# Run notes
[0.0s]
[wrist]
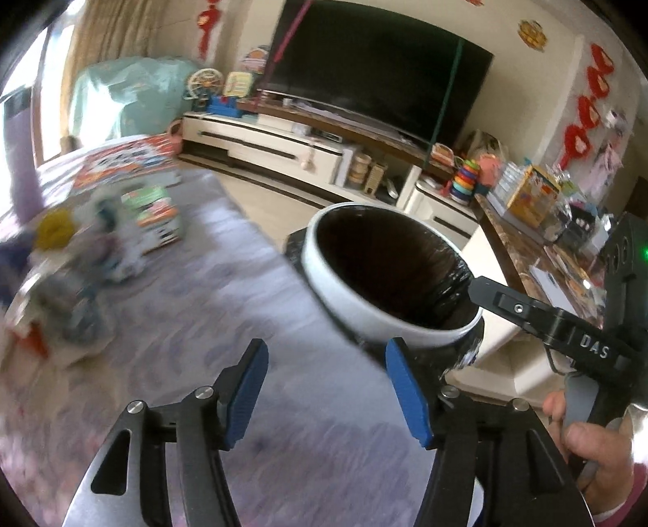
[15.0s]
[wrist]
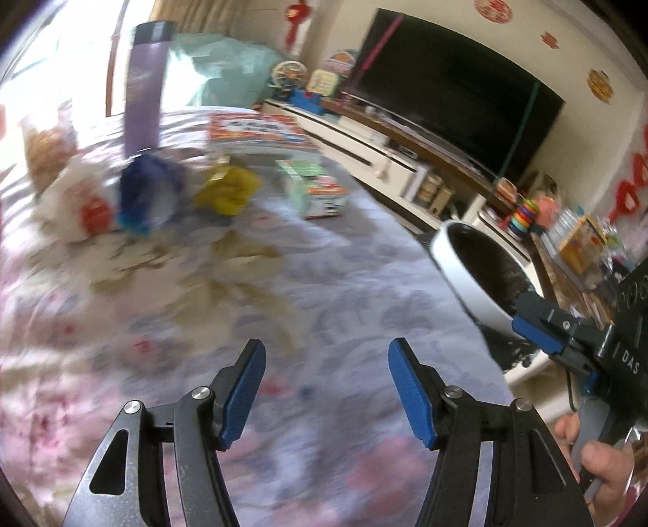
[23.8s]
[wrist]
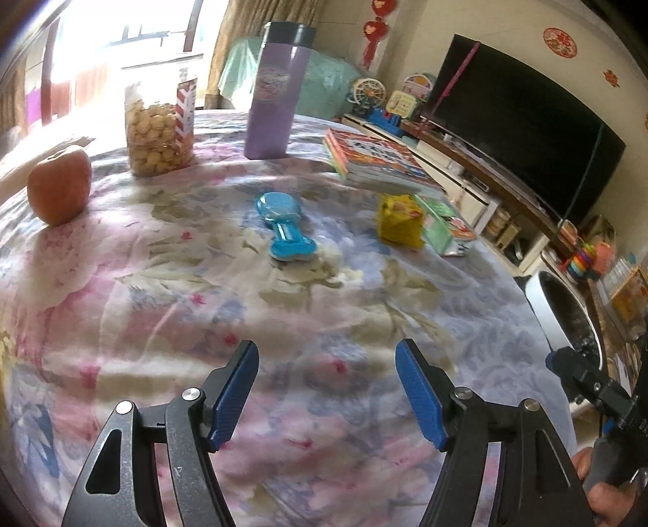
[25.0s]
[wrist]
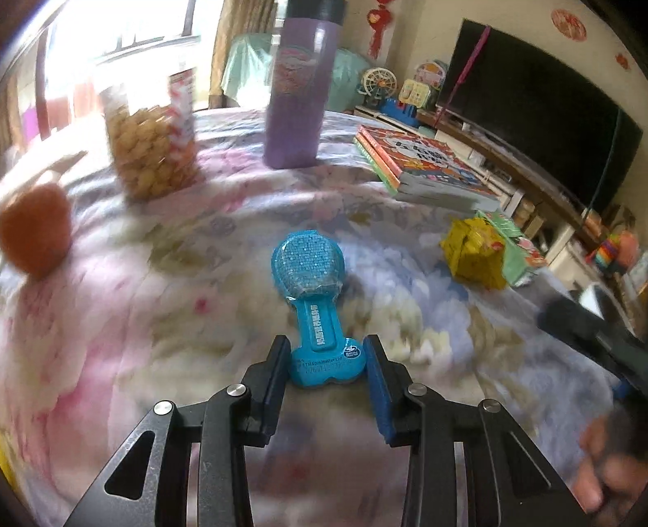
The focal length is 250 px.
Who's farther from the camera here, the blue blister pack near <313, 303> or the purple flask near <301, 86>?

Of the blue blister pack near <313, 303> and the purple flask near <301, 86>, the more distant from the viewpoint is the purple flask.

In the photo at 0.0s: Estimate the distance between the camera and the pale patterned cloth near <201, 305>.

The pale patterned cloth near <201, 305> is at a depth of 14.8 cm.

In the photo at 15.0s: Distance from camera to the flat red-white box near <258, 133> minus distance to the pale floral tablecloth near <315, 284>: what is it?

The flat red-white box near <258, 133> is farther from the camera than the pale floral tablecloth near <315, 284> by 12.5 cm.

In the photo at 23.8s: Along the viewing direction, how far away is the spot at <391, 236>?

The camera sees the spot at <391, 236> at a depth of 23.1 cm.

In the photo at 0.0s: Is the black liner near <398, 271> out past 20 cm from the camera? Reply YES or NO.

YES

